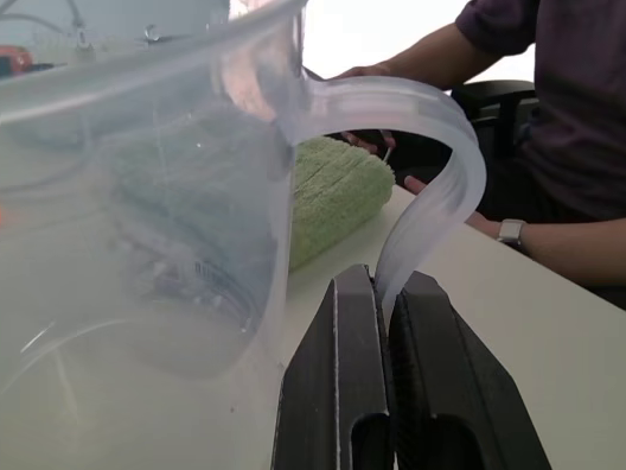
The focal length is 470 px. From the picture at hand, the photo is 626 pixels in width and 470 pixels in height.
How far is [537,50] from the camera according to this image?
62.0cm

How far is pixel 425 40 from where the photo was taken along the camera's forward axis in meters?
0.819

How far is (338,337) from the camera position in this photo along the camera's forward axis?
2.69 inches

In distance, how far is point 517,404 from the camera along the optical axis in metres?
0.063

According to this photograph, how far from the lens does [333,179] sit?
0.268 m

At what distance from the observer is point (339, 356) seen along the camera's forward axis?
65 millimetres

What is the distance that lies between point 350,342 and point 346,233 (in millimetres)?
199

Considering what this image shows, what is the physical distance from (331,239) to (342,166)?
0.051 meters

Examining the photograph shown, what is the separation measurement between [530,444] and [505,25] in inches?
30.05

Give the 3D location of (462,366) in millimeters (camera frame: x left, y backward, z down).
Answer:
(-21, -66, 18)

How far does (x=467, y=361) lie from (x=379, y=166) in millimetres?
229

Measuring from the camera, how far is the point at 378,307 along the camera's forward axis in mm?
74

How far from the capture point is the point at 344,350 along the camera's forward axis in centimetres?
6.6

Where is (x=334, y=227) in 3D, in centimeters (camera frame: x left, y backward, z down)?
(-1.2, -25.3, -0.4)

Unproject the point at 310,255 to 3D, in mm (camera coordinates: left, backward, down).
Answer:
(1, -243, 11)

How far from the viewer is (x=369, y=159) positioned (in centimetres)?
28.9
